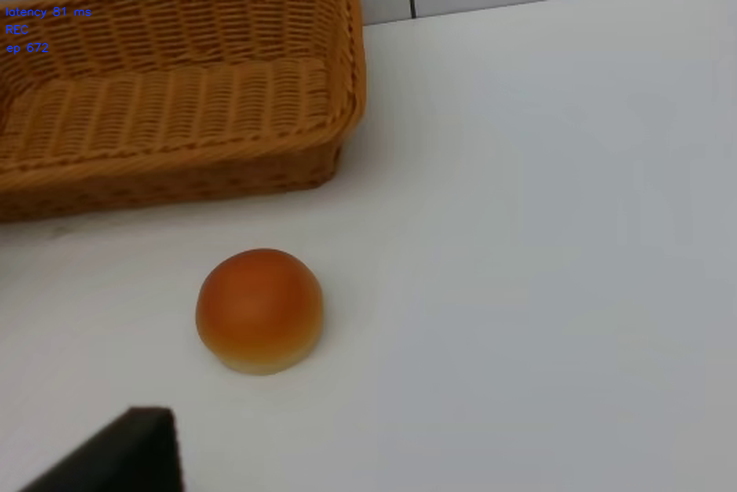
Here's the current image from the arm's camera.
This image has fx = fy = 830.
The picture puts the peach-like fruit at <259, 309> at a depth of 17 inches.
